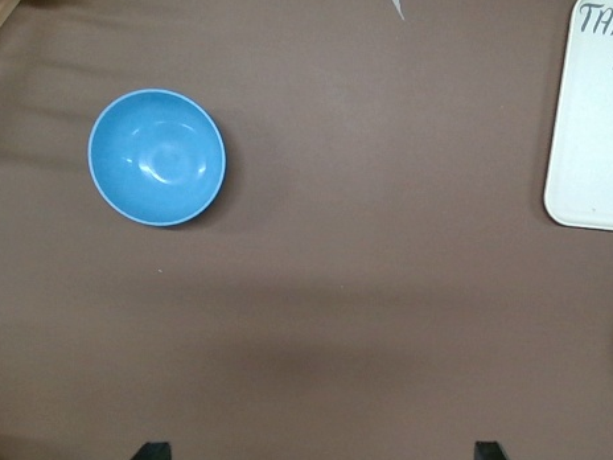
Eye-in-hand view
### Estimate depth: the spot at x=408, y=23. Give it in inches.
Roughly 22.2 inches.

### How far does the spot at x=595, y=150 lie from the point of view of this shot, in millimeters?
It's roughly 567 millimeters from the lens.

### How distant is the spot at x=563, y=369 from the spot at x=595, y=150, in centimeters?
roughly 26.7 centimeters

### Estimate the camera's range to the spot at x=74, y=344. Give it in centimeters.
About 60.7 centimeters.

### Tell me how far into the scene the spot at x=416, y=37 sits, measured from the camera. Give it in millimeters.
Close to 566 millimeters.

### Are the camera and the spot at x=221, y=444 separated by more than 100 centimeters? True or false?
False.

